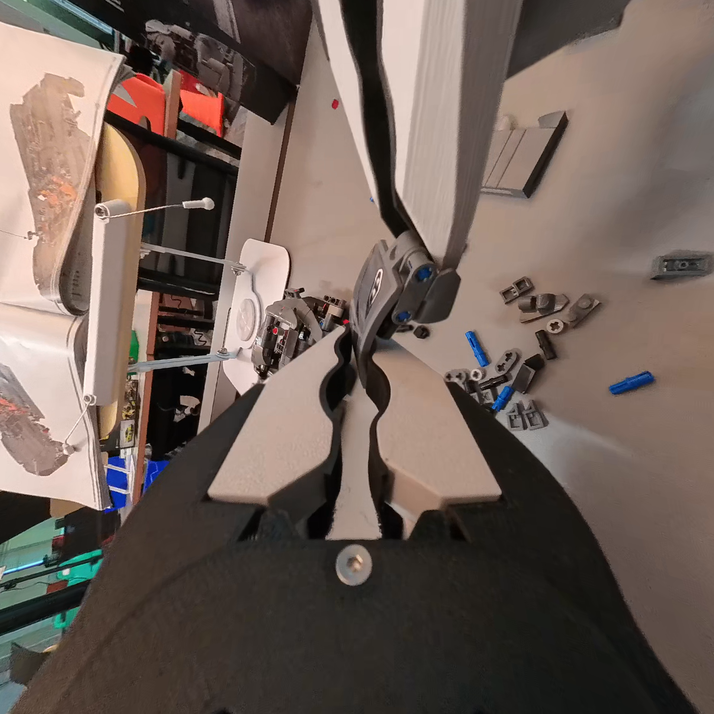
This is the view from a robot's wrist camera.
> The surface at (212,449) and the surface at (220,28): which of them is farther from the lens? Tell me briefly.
My answer is the surface at (220,28).
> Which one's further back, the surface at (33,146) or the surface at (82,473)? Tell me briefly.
The surface at (82,473), I'd say.
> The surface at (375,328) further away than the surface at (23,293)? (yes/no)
No
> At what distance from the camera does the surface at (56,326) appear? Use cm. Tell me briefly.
Depth: 29.8 cm.
